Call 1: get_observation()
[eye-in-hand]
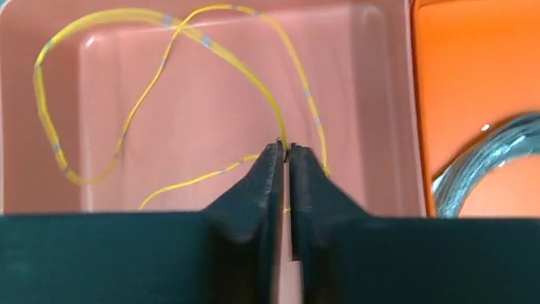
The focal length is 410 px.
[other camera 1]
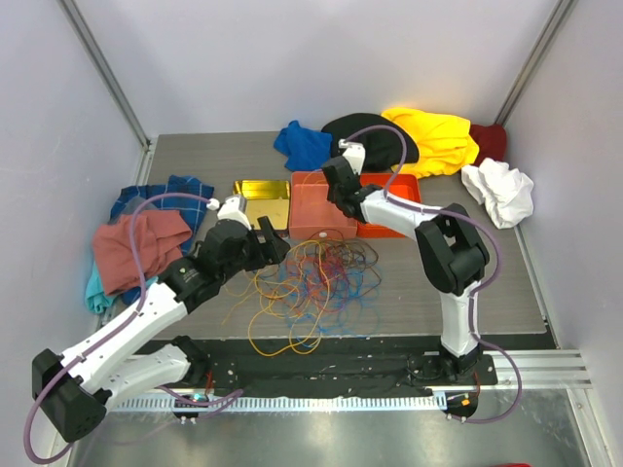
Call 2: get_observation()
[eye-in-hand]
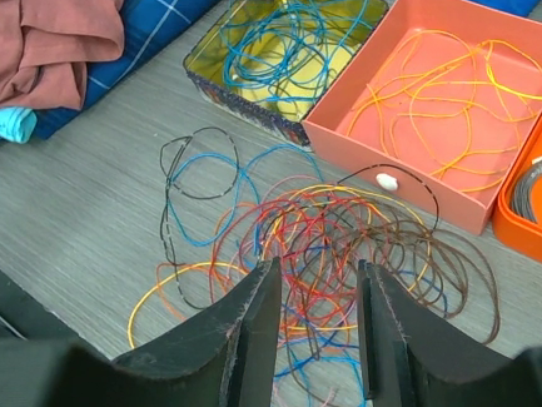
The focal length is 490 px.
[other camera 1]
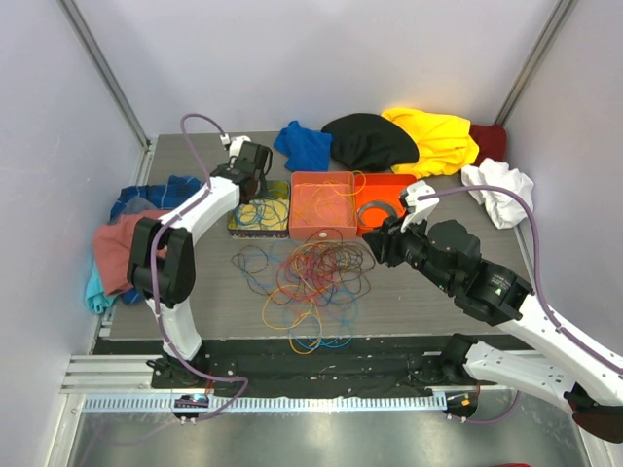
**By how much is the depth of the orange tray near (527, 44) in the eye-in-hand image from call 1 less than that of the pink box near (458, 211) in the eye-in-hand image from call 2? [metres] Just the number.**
0.207

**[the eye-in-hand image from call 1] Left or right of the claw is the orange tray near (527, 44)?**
right

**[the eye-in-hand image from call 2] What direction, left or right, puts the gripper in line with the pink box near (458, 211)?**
right

